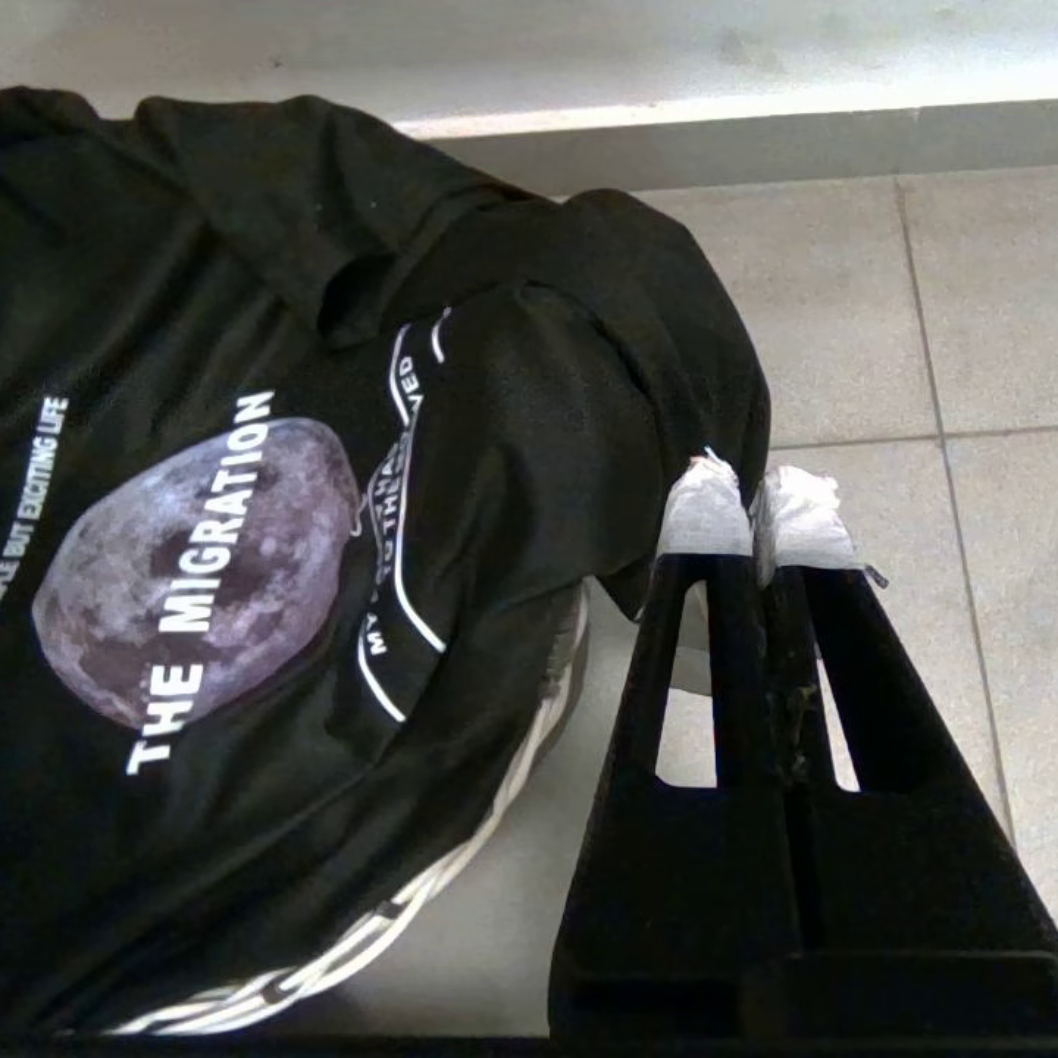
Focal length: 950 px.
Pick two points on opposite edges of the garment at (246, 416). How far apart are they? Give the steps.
Real size ~ 31.3 cm
Edges: (246, 105), (246, 980)
Size in pixels = 980 - 105 = 875 px
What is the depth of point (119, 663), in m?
0.326
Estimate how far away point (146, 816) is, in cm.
30.6
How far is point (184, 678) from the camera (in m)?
0.319
